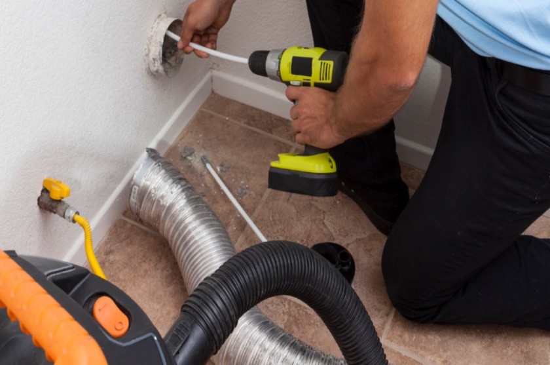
1. Give the 3D distance separating the orange latch seen at (110, 316) and the cordless drill seen at (312, 75). Report lengths in centimeters. Roughly is fine.
My estimate is 59 cm.
2. The length of the cordless drill seen at (312, 75) is what, in centimeters? Roughly is fine.
About 26 cm, I think.
3. Looking at this picture, how long is the orange latch seen at (110, 316), in centimeters? Roughly is fine.
5 cm.
4. Tell me the distance from the viewpoint to the cordless drill seen at (312, 75). Report lengths in centimeters. Roughly is fine.
I'd say 134 cm.
5. What distance is the orange latch seen at (110, 316) from the camera at, in centimeters? Roughly is fine.
The orange latch seen at (110, 316) sits about 93 cm away.
